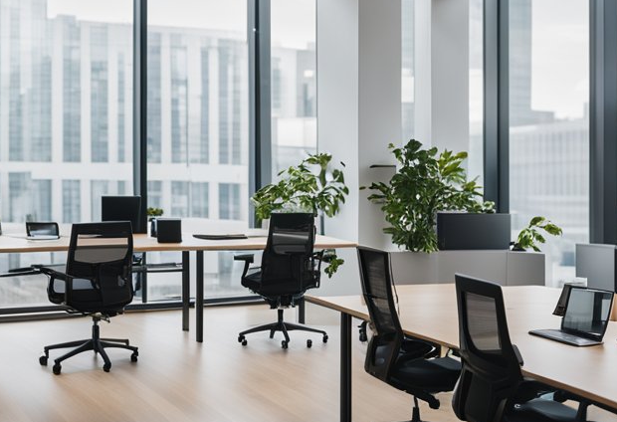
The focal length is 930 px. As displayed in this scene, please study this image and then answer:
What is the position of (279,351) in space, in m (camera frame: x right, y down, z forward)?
(-0.23, 1.12, 7.60)

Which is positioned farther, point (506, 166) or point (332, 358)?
point (506, 166)

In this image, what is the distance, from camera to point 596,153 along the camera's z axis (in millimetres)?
8031

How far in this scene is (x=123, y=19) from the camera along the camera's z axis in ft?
30.8

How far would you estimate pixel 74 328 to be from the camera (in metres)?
8.46

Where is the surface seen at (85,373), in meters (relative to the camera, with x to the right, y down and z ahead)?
(-1.58, 1.15, 6.77)

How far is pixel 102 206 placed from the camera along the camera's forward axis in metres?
8.27

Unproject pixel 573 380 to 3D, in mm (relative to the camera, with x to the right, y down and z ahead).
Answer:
(943, 600, 3353)

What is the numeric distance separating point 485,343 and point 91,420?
8.93 feet

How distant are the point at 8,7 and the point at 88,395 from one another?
14.4 ft

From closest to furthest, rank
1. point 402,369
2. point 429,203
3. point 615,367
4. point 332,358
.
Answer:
point 615,367 < point 402,369 < point 332,358 < point 429,203

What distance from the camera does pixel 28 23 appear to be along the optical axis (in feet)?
29.4

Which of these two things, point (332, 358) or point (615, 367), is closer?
point (615, 367)

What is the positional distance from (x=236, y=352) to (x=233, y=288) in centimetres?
258

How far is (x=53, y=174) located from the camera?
9085 millimetres

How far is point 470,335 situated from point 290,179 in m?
5.73

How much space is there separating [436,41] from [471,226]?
2246 millimetres

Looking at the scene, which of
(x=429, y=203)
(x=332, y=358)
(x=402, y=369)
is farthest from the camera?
(x=429, y=203)

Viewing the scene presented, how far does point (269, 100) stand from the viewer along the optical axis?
1009 cm

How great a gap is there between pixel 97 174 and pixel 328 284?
8.49 feet

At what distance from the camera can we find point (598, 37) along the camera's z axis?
796 centimetres

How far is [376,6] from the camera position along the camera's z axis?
926cm
